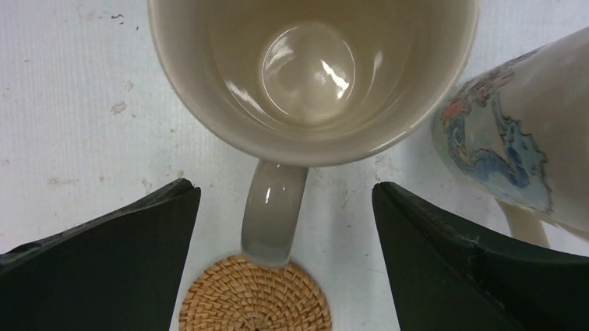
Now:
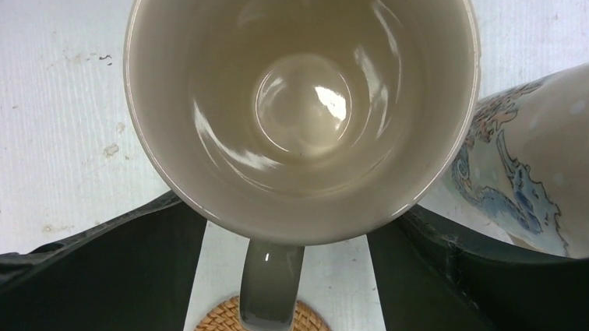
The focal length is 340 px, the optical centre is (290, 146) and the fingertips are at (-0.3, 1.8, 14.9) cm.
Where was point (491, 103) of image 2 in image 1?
[489, 73]
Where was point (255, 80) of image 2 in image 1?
[265, 43]
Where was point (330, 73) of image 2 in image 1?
[335, 42]
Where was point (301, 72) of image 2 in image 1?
[307, 39]
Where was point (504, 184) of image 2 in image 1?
[496, 143]
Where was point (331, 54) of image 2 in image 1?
[337, 23]
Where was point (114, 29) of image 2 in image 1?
out of view
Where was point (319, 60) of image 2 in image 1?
[325, 28]
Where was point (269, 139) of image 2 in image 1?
[272, 102]
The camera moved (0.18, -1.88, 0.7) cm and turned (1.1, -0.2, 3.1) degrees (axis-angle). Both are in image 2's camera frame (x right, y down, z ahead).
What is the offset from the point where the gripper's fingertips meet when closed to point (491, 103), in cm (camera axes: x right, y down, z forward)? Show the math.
Same point in image 1: (489, 73)
Lens distortion: small
With the camera's turn undone = (489, 73) rotated by (-1.1, 0.2, -3.1) degrees = (486, 69)
Shift in y = 69 - 103 = -34 px
Pixels from centre = 69 - 146 = -77 px
Depth = (focal length * move down - pixels from centre * move ahead) / shift = (340 * (-1.88) - (-77) * 0.7) / (-34) = (-639.2 - (-53.9)) / (-34) = -585.3 / (-34) = 17.2 cm
Right of the camera = (x - centre x) * depth / focal length = (491 - 290) * 17.2 / 340 = 10.2 cm
Down from the camera = (y - centre y) * depth / focal length = (103 - 146) * 17.2 / 340 = -2.2 cm
From the fingertips = (right, down, depth) - fingertips = (10.2, -2.2, 17.2) - (-0.3, 1.8, 14.9) = (10.5, -4.0, 2.3) cm
Would the fingertips close on that exact spot? no
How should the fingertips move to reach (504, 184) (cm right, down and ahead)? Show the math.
Same point in image 1: (496, 143)
Lens distortion: small
With the camera's turn undone = (496, 143) rotated by (-1.1, 0.2, -3.1) degrees = (497, 138)
Shift in y = 138 - 184 = -46 px
Pixels from centre = 138 - 146 = -8 px
Depth = (focal length * move down - pixels from centre * move ahead) / shift = (340 * (-1.88) - (-8) * 0.7) / (-46) = (-639.2 - (-5.6)) / (-46) = -633.6 / (-46) = 13.8 cm
Right of the camera = (x - centre x) * depth / focal length = (504 - 290) * 13.8 / 340 = 8.7 cm
Down from the camera = (y - centre y) * depth / focal length = (184 - 146) * 13.8 / 340 = 1.5 cm
From the fingertips = (right, down, depth) - fingertips = (8.7, 1.5, 13.8) - (-0.3, 1.8, 14.9) = (9.0, -0.3, -1.1) cm
Would the fingertips close on that exact spot? no
